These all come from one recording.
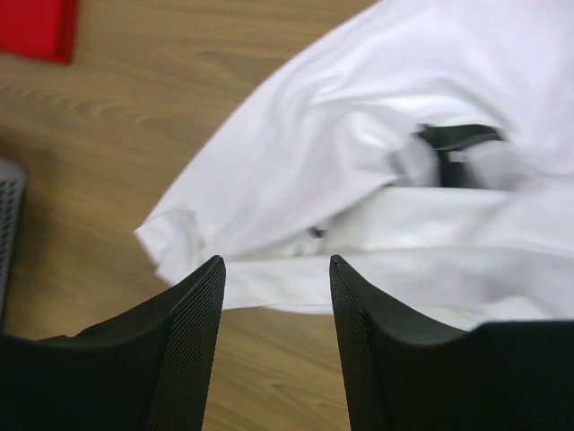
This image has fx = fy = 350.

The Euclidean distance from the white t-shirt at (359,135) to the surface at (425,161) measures 58 millimetres.
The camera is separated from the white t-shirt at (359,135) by 295 millimetres.
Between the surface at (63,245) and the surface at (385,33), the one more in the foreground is the surface at (385,33).
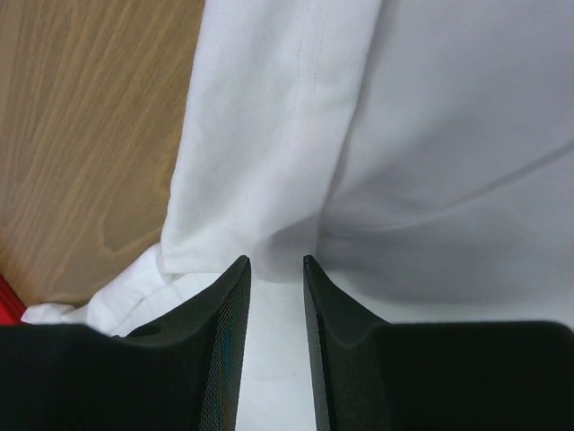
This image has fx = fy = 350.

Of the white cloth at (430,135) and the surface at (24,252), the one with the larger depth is the surface at (24,252).
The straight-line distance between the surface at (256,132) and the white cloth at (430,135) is 66 millimetres.
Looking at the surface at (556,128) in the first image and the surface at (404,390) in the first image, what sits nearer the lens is the surface at (404,390) in the first image.
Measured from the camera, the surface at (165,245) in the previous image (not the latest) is 364 millimetres away.
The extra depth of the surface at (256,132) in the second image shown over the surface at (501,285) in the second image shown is 25 millimetres.
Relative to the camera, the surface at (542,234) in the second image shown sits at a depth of 103 millimetres.
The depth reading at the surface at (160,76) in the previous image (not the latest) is 354 millimetres.
